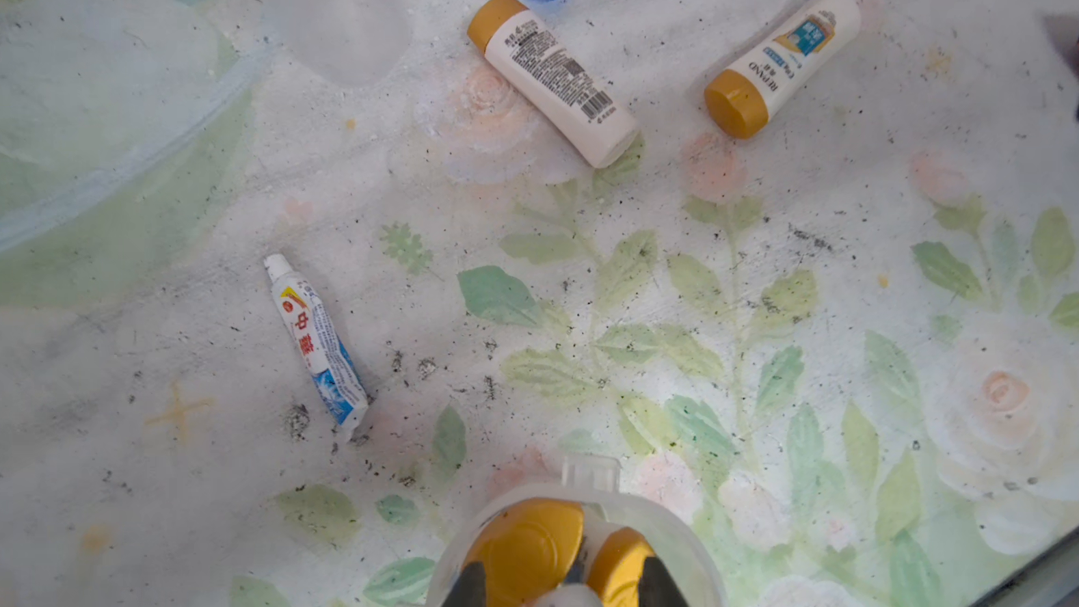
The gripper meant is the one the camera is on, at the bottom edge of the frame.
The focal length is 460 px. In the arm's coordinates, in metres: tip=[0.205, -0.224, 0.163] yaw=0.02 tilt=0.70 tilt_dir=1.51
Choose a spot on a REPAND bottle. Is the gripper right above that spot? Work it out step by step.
REPAND bottle: at (781, 59)
Spot straight below the gripper: (560, 555)
Gap right in the picture ≈ 0.147 m
Gap up in the picture ≈ 0.250 m
Picture right, in the arm's axes = (cos(yaw), sin(yaw)) = (cos(0.02), sin(0.02)) = (1.000, 0.020)
Picture up, in the arm's axes = (-sin(yaw), cos(yaw)) = (-0.020, 1.000)
Move = gap right · picture right + gap up · picture up = 0.147 · (1.000, 0.020) + 0.250 · (-0.020, 1.000) = (0.142, 0.253) m
Target = tip + move = (0.205, -0.224) + (0.142, 0.253) = (0.347, 0.029) m
Length of the move = √(0.142² + 0.253²) = 0.290 m
Lined up (within 0.02 m)? 0.290 ≥ 0.02, so no
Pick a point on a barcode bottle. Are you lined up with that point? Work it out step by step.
Barcode bottle: at (550, 76)
Spot straight below the gripper: (560, 555)
Gap right in the picture ≈ 0.000 m
Gap up in the picture ≈ 0.226 m
Picture right, in the arm's axes = (cos(yaw), sin(yaw)) = (cos(0.02), sin(0.02)) = (1.000, 0.020)
Picture up, in the arm's axes = (-sin(yaw), cos(yaw)) = (-0.020, 1.000)
Move = gap right · picture right + gap up · picture up = 0.000 · (1.000, 0.020) + 0.226 · (-0.020, 1.000) = (-0.005, 0.226) m
Target = tip + move = (0.205, -0.224) + (-0.005, 0.226) = (0.200, 0.002) m
Length of the move = √((-0.005)² + 0.226²) = 0.226 m
Lined up (within 0.02 m)? 0.226 ≥ 0.02, so no
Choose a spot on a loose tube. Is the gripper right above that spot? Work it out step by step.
Loose tube: at (316, 340)
Spot straight below the gripper: (560, 555)
Gap right in the picture ≈ -0.119 m
Gap up in the picture ≈ 0.075 m
Picture right, in the arm's axes = (cos(yaw), sin(yaw)) = (cos(0.02), sin(0.02)) = (1.000, 0.020)
Picture up, in the arm's axes = (-sin(yaw), cos(yaw)) = (-0.020, 1.000)
Move = gap right · picture right + gap up · picture up = -0.119 · (1.000, 0.020) + 0.075 · (-0.020, 1.000) = (-0.120, 0.073) m
Target = tip + move = (0.205, -0.224) + (-0.120, 0.073) = (0.085, -0.151) m
Length of the move = √((-0.120)² + 0.073²) = 0.140 m
Lined up (within 0.02 m)? 0.140 ≥ 0.02, so no
